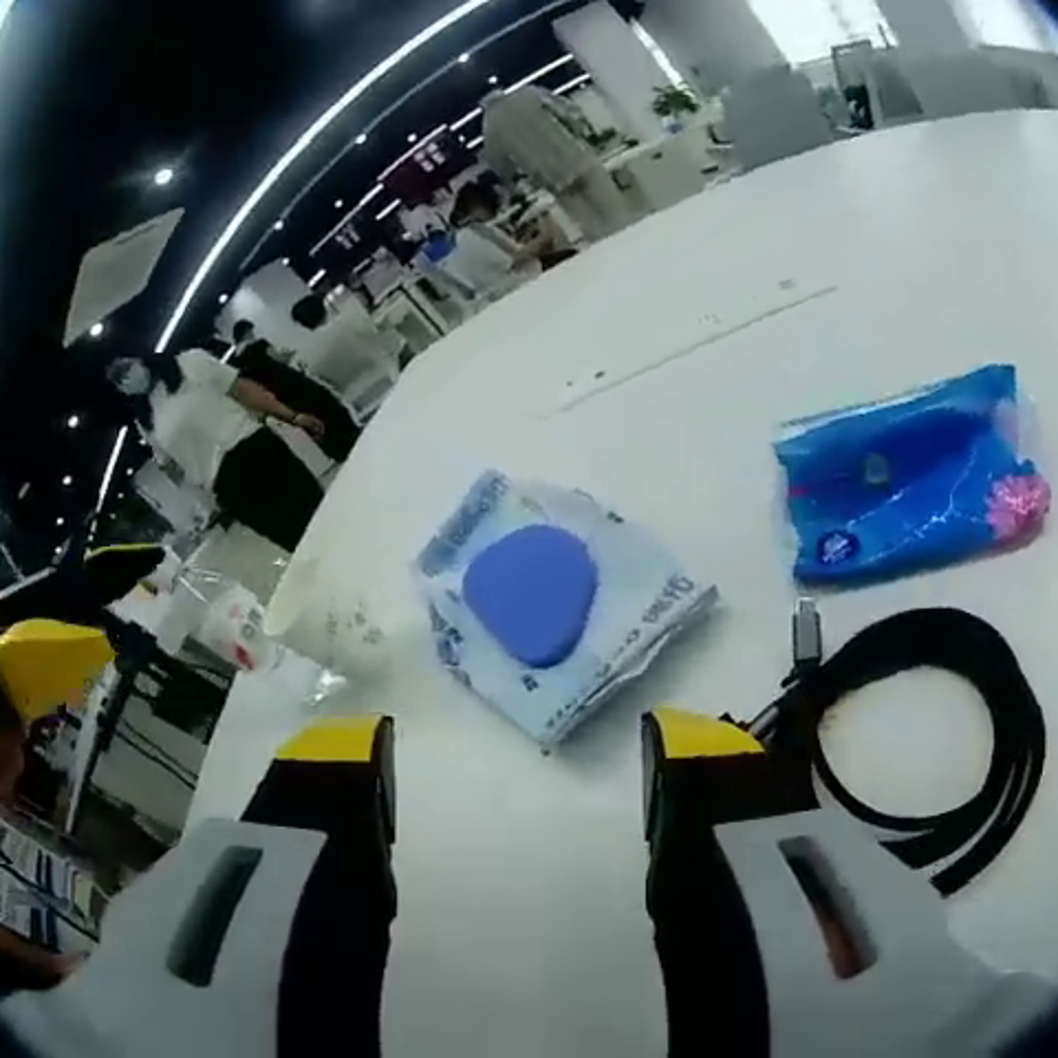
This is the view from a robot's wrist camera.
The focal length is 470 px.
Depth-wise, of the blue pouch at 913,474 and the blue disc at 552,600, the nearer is the blue pouch.
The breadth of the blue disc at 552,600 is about 0.072 meters.
